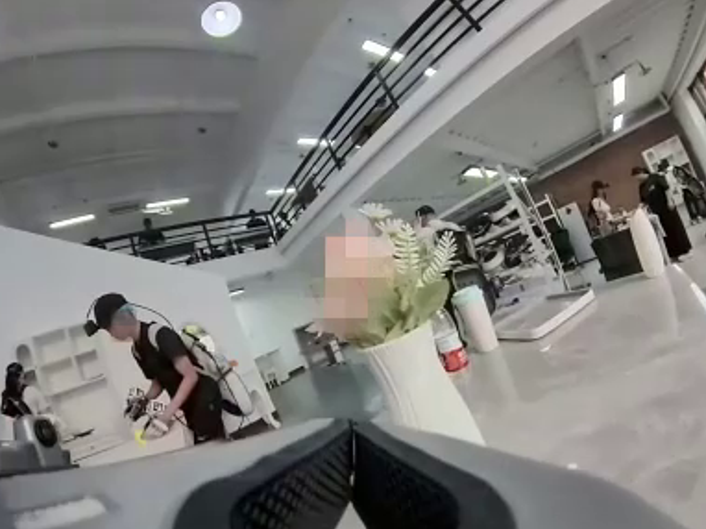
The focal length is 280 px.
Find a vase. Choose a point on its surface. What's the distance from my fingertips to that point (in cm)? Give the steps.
Where the fingertips would meet: pixel (330, 416), depth ~ 10.7 cm
Vase: pixel (422, 398), depth ~ 23.9 cm
Forward = object depth - fingertip depth = 23.9 - 10.7 = 13.2 cm
Right of the fingertips ~ 7.4 cm
Down from the fingertips ~ 5.0 cm
Straight-line distance = sqrt(forward**2 + right**2 + down**2) = sqrt(13.2**2 + 7.4**2 + 5.0**2) = 15.9 cm
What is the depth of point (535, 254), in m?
2.430
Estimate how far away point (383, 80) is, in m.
3.081
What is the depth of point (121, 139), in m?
4.835
